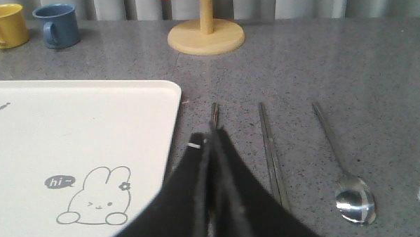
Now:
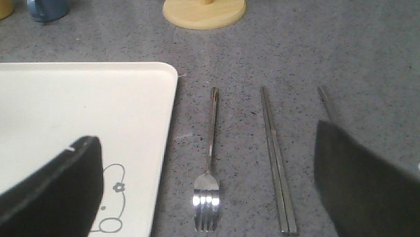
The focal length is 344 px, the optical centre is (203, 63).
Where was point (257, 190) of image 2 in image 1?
hidden
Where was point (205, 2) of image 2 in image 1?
[206, 32]
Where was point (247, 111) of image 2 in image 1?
[245, 123]
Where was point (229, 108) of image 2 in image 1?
[229, 120]
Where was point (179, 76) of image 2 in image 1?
[182, 93]
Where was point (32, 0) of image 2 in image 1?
[48, 27]
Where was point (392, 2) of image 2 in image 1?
[380, 34]
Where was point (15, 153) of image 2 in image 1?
[27, 157]
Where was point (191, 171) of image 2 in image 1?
hidden
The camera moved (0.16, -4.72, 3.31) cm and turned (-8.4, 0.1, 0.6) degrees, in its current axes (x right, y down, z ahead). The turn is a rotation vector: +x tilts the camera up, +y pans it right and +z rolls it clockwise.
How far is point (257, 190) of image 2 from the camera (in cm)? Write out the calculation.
In image 1: hidden, so can't triangulate
Depth by eye ≈ 33.1 cm
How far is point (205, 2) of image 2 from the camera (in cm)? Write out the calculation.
In image 1: (206, 32)
Lens distortion: small
With the camera's turn undone = (206, 32) rotated by (8.4, -0.1, -0.6) degrees = (205, -20)
Parallax in y = -20 − 2 = -22 px
Pixels from centre = -20 − 63 = -83 px
Depth = (focal length × move down − pixels from centre × move ahead) ÷ parallax = (344 × (-4.72) − (-83) × 3.31) ÷ (-22) = (-1623.68 − (-274.73)) ÷ (-22) = -1348.95 ÷ (-22) = 61.3 cm
